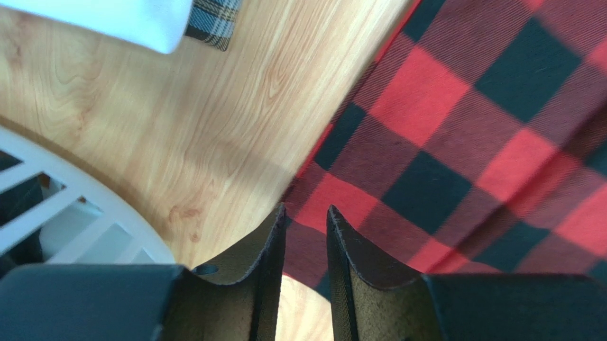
The cloth at column 456, row 166 — how far ahead of the fingertips along the approach axis? No need to be exact. Answer in a sentence. -> In the pointing direction, the distance still to close between the jaws and the cloth at column 456, row 166 is 3 cm.
Hey, is the hand aimed at the flannel at column 205, row 15 to within about 4.2 cm? (Y/N) -> N
How far is the flannel at column 205, row 15 in front of your fingers, counting only the direction they point? No need to be exact. Answer in a sentence. -> The remaining forward travel before the fingers are even with the flannel at column 205, row 15 is 6 cm.
sideways move needed to align with the cloth at column 456, row 166? No need to be exact. Answer in a sentence. -> To line the gripper up with the cloth at column 456, row 166, it needs to move 9 cm to the right.
